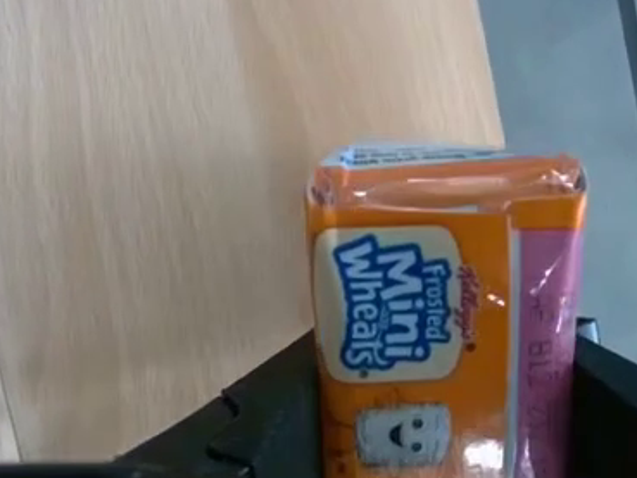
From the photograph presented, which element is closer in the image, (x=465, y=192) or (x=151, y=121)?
(x=465, y=192)

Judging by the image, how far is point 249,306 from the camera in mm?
199

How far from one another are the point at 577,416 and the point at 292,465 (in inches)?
1.70

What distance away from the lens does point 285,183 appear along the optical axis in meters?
0.205

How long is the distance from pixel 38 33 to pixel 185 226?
0.073 metres

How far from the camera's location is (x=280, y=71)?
0.207 meters

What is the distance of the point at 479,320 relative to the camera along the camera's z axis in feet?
0.248

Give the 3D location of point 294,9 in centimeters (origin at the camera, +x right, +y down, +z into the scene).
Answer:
(-0.8, -8.4, 21.0)

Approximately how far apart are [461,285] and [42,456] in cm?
15.7

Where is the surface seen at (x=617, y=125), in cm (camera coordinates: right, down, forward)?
(87.2, -33.4, 154.2)

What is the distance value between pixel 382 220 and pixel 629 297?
1.706 m

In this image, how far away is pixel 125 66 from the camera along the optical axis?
0.192m

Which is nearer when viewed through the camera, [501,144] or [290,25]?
[290,25]

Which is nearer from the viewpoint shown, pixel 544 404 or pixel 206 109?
pixel 544 404

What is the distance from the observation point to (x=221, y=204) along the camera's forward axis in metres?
0.198

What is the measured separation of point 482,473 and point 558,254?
0.112 ft

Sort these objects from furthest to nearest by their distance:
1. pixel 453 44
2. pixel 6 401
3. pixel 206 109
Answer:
pixel 453 44 → pixel 206 109 → pixel 6 401

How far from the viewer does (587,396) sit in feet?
0.252

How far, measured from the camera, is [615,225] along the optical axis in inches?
59.76

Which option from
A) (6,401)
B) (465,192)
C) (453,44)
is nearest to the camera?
(465,192)

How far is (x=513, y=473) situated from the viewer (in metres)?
0.079

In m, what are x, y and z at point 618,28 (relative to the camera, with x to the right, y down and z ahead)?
(0.890, -0.627, 1.566)
